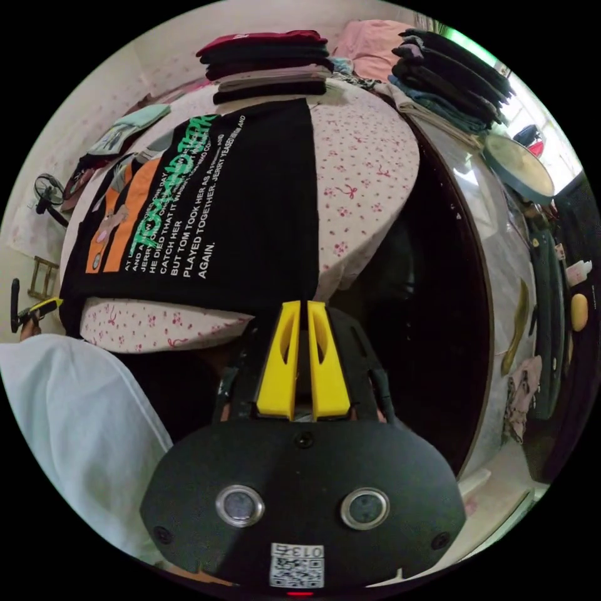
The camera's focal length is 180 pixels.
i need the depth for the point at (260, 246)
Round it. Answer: Approximately 19 cm.
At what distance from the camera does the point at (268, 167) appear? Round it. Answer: Approximately 21 cm.
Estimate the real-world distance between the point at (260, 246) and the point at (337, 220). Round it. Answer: Approximately 10 cm.
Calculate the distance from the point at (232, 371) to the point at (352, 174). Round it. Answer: Approximately 29 cm.
